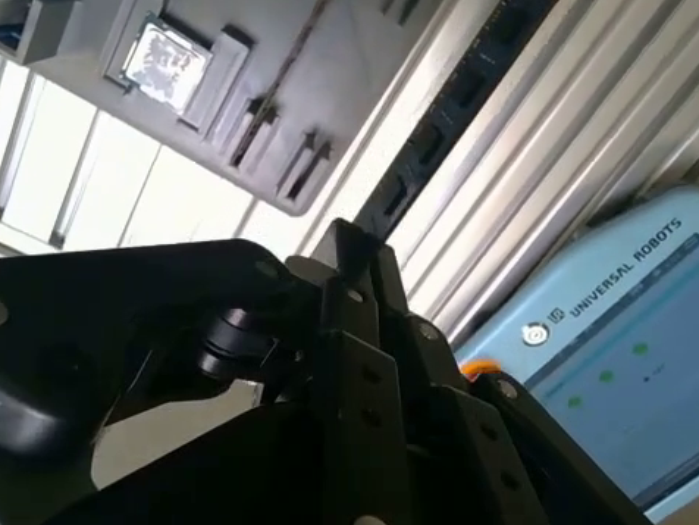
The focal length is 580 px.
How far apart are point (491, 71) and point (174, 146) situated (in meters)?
0.24

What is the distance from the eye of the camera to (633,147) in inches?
13.56

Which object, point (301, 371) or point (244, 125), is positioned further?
point (244, 125)

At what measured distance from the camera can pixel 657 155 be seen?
345 millimetres

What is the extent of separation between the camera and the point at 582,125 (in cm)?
33.7

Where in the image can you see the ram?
[470,90]

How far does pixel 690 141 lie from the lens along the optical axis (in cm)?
34.2

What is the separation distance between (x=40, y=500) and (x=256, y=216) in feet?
0.99

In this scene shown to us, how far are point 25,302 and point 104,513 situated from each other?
0.03 metres

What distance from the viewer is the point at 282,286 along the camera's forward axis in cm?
11.0

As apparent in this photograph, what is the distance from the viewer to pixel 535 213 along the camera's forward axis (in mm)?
362

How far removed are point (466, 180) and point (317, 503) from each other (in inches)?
12.09

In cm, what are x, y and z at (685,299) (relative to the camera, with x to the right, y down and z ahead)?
(20.5, 2.2, 35.6)

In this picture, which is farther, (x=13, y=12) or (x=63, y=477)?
(x=13, y=12)

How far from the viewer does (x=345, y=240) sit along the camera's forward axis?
14.9cm

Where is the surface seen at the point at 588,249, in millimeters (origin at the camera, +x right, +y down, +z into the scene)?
(138, -8, 338)

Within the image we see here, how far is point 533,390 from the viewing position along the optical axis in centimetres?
38.8
